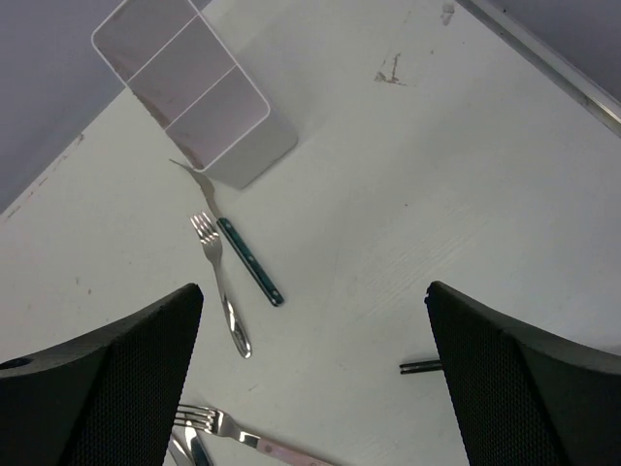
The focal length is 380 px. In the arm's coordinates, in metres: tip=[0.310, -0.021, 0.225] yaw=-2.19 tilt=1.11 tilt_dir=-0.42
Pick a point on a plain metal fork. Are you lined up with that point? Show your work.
Plain metal fork: at (212, 251)
Going straight down, the gripper lands at: (404, 302)
Error right in the image ≈ -0.206 m
Error up in the image ≈ 0.057 m
Image right, in the arm's axes = (cos(yaw), sin(yaw)) = (cos(-2.19), sin(-2.19)) = (-0.580, -0.814)
Image up, in the arm's axes = (-sin(yaw), cos(yaw)) = (0.814, -0.580)
Move = error right · image right + error up · image up = -0.206 · (-0.580, -0.814) + 0.057 · (0.814, -0.580) = (0.166, 0.135) m
New position = tip + move = (0.310, -0.021) + (0.166, 0.135) = (0.476, 0.114) m
Distance to move = √(0.166² + 0.135²) = 0.214 m
Lined up (within 0.02 m)? 0.214 ≥ 0.02, so no
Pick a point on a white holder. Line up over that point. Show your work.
White holder: at (262, 146)
Going straight down, the gripper lands at: (404, 302)
Error right in the image ≈ -0.127 m
Error up in the image ≈ 0.154 m
Image right, in the arm's axes = (cos(yaw), sin(yaw)) = (cos(-2.19), sin(-2.19)) = (-0.580, -0.814)
Image up, in the arm's axes = (-sin(yaw), cos(yaw)) = (0.814, -0.580)
Move = error right · image right + error up · image up = -0.127 · (-0.580, -0.814) + 0.154 · (0.814, -0.580) = (0.199, 0.014) m
New position = tip + move = (0.310, -0.021) + (0.199, 0.014) = (0.509, -0.007) m
Distance to move = √(0.199² + 0.014²) = 0.199 m
Lined up before moving (within 0.02 m)? 0.199 ≥ 0.02, so no
